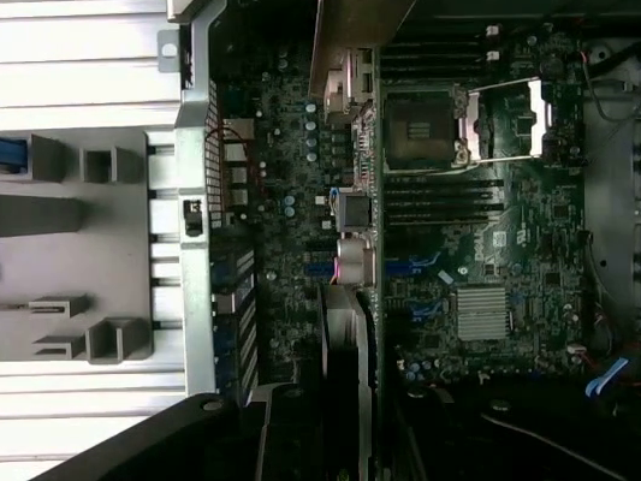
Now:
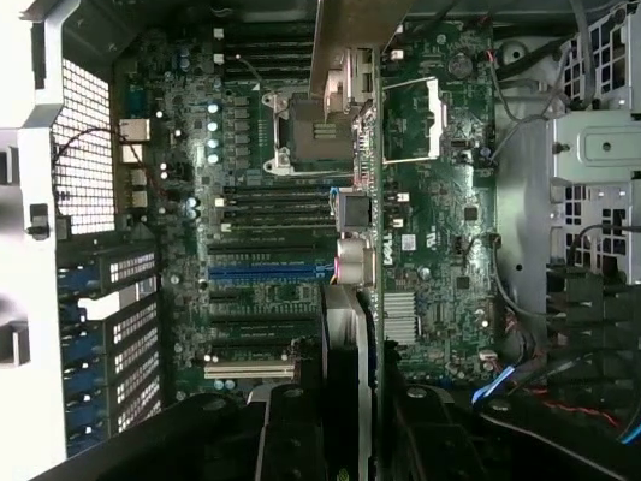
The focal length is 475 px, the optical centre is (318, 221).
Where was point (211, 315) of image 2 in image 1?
[306, 311]
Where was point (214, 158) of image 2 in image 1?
[313, 156]
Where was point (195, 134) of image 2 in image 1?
[291, 133]
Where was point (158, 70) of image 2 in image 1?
[255, 70]
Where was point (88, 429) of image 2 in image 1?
hidden
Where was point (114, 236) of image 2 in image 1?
[223, 233]
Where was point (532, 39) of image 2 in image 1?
[619, 40]
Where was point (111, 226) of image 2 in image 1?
[219, 223]
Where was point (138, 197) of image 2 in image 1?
[238, 195]
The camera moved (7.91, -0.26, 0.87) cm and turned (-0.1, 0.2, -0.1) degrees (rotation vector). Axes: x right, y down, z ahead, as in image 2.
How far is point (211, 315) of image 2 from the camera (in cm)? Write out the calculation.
Same point in image 1: (306, 311)
Lens distortion: small
Without the rotation = (306, 311) rotated by (0.1, -0.2, 0.1) degrees = (304, 310)
Disparity in x = 304 − 211 = 93 px
Pixels from centre = 304 − 318 = -14 px
Depth = (focal length × move right − pixels from centre × move ahead) / disparity = (475 × 7.91 − (-14) × 0.87) / 93 = (3757.25 − (-12.18)) / 93 = 3769.43 / 93 = 40.5 cm
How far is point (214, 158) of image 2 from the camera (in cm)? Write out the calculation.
Same point in image 1: (313, 156)
Lens distortion: small
Without the rotation = (313, 156) rotated by (0.1, -0.2, 0.1) degrees = (311, 155)
Disparity in x = 311 − 214 = 97 px
Pixels from centre = 311 − 318 = -7 px
Depth = (focal length × move right − pixels from centre × move ahead) / disparity = (475 × 7.91 − (-7) × 0.87) / 97 = (3757.25 − (-6.09)) / 97 = 3763.34 / 97 = 38.8 cm
